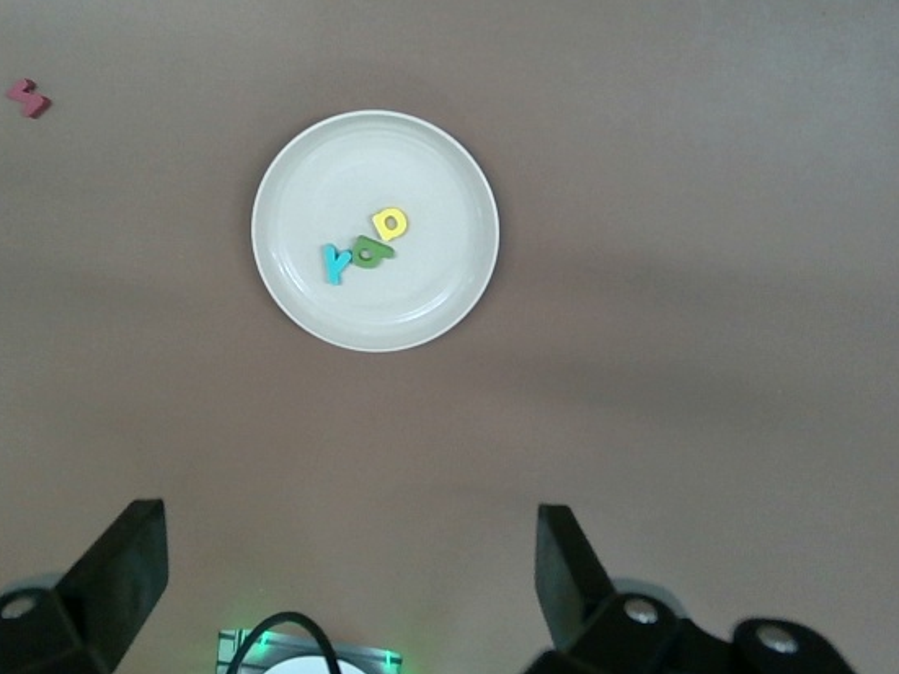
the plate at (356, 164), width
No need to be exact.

From the image, the width of the plate at (356, 164) is estimated at 20 cm.

